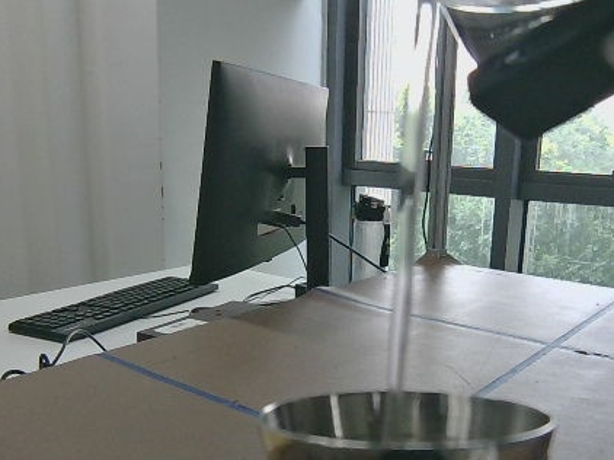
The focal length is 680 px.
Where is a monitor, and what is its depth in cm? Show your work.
Position in the image: (264, 176)
Opposite edges: (259, 262), (266, 73)
Size in pixels = sqrt((266 - 259)^2 + (262 - 73)^2) = 189 px
Real size ≈ 31.2 cm
Depth = focal length * real size / size in pixels = 680 * 31.2 / 189 = 112.3 cm
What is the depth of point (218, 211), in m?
0.995
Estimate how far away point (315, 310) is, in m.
1.004
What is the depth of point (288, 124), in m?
1.174
